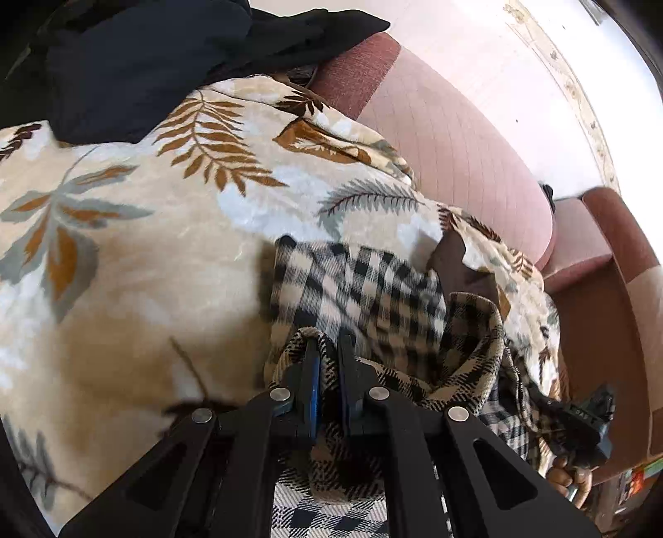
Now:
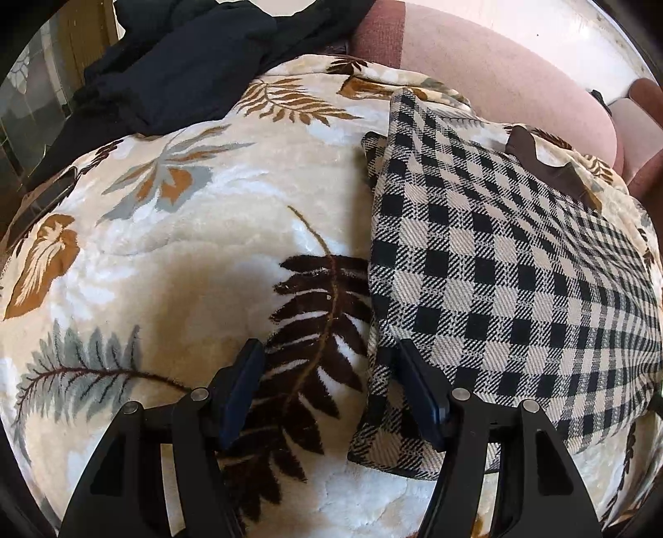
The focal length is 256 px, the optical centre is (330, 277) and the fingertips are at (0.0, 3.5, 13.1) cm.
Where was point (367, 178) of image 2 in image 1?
[268, 301]
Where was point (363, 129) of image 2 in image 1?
[281, 205]
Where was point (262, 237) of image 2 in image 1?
[142, 388]
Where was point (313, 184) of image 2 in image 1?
[201, 298]
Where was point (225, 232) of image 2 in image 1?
[102, 377]
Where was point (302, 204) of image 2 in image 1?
[185, 331]
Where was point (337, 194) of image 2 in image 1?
[225, 314]
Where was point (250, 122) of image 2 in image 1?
[159, 169]
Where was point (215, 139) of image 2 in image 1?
[114, 189]
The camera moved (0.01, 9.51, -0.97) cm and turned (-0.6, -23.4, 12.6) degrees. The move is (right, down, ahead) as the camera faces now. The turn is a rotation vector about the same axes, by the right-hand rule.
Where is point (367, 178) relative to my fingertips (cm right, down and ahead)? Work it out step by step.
Match in image 1: (268, 301)
Lens distortion: small
Without the rotation = (268, 301) rotated by (0.6, 23.4, -12.6) degrees = (380, 299)
Shift in y = 299 - 178 = 121 px
Pixels from centre = 299 - 277 = 22 px
Depth = (focal length * move down - pixels from centre * move ahead) / shift = (256 * 9.51 - 22 * (-0.97)) / 121 = (2434.56 - (-21.34)) / 121 = 2455.9 / 121 = 20.3 cm
Right of the camera ≈ 3.2 cm
Down from the camera ≈ -8.3 cm
From the fingertips = (right, down, depth) - fingertips = (3.2, -8.3, 20.3) - (0.0, 3.5, 13.1) = (3.2, -11.8, 7.2) cm
Would closing now pinch that exact spot? no
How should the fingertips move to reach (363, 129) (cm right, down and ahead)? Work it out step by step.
Match in image 1: (281, 205)
Lens distortion: too large to triangulate
Depth ≈ 24.3 cm
Right of the camera ≈ 3.6 cm
Down from the camera ≈ -16.1 cm
From the fingertips = (right, down, depth) - fingertips = (3.6, -16.1, 24.3) - (0.0, 3.5, 13.1) = (3.6, -19.6, 11.2) cm
Would closing now pinch that exact spot? no
